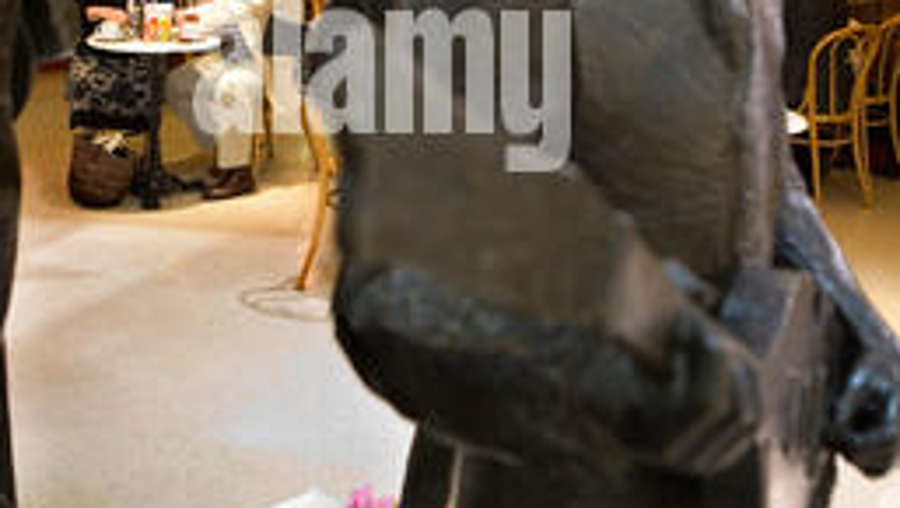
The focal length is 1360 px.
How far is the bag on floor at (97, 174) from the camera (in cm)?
609.4
